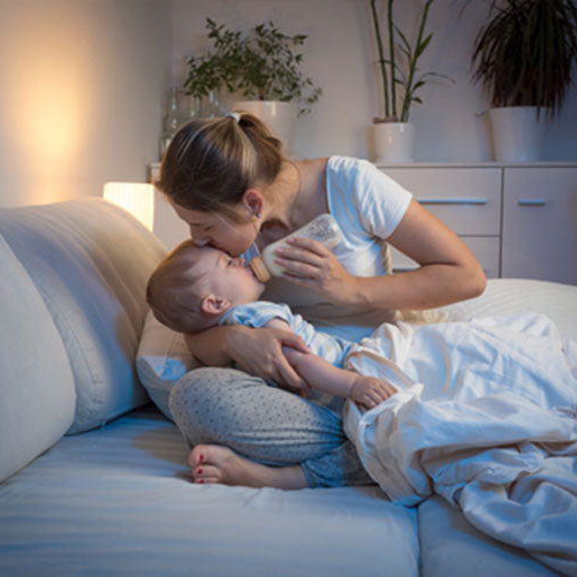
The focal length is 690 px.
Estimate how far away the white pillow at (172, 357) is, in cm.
135.2
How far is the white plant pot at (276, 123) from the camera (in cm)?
329.7
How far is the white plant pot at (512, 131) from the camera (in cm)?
319.3
